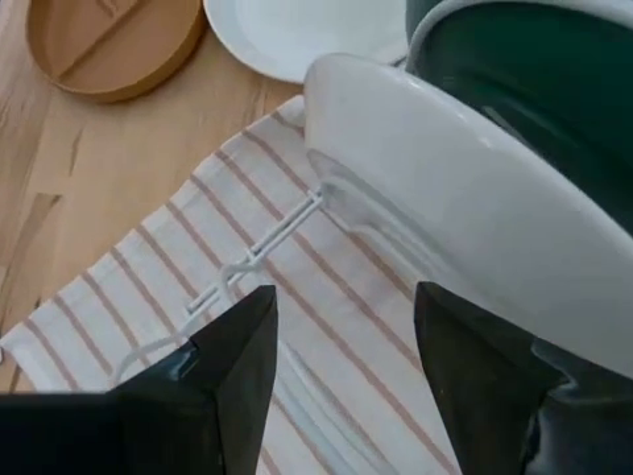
1. side-to-side offset of the tan plate at (111, 45) from fingertips
left 20.6 cm
2. From where this photo was taken, how far away is the towel at (346, 296)?
33.0 cm
3. For the TCP to reach the white plate at (277, 33), what translation is needed in the TCP frame?
left 4.1 cm, then up 9.4 cm, then forward 33.1 cm
4. Teleop check: in the wrist view, should I jog up or down to line up with the tan plate at (111, 45), and how far?
up 8.7 cm
5. How far must the jaws travel forward to reach the level of the tan plate at (111, 45)?
35.7 cm
